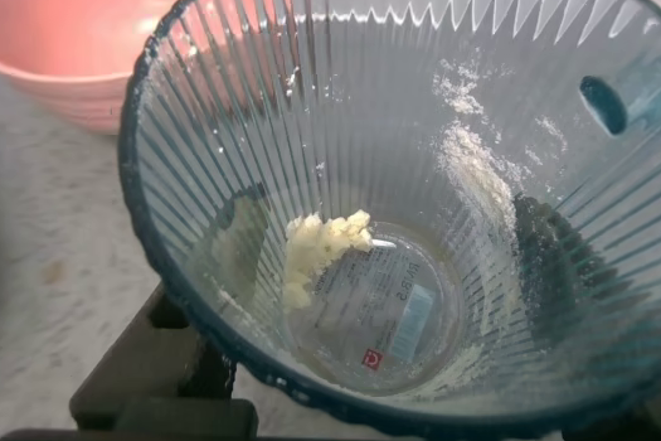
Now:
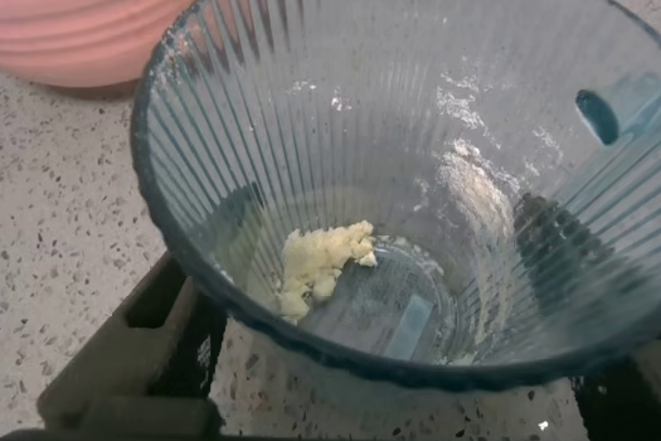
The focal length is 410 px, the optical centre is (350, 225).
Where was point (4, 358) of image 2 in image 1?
[91, 354]
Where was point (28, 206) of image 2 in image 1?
[101, 234]
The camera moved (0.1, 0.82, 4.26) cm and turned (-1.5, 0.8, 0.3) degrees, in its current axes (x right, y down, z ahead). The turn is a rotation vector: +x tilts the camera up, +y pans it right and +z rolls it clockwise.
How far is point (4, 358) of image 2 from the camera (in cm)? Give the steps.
Same point in image 1: (91, 354)
Lens distortion: small
Corrected for the turn = (91, 354) rotated by (1.5, -0.8, -0.3) degrees = (86, 345)
Parallax in x = 86 − 4 = 82 px
Pixels from centre = 86 − 350 = -264 px
Depth = (focal length × move right − pixels from centre × move ahead) ÷ parallax = (410 × 0.1 − (-264) × 4.26) ÷ 82 = (41 − (-1124.64)) ÷ 82 = 1165.64 ÷ 82 = 14.2 cm
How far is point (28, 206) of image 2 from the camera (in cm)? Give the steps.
Same point in image 1: (101, 234)
Lens distortion: small
Corrected for the turn = (101, 234) rotated by (1.5, -0.8, -0.3) degrees = (93, 225)
Parallax in x = 93 − 28 = 65 px
Pixels from centre = 93 − 350 = -257 px
Depth = (focal length × move right − pixels from centre × move ahead) ÷ parallax = (410 × 0.1 − (-257) × 4.26) ÷ 65 = (41 − (-1094.82)) ÷ 65 = 1135.82 ÷ 65 = 17.5 cm
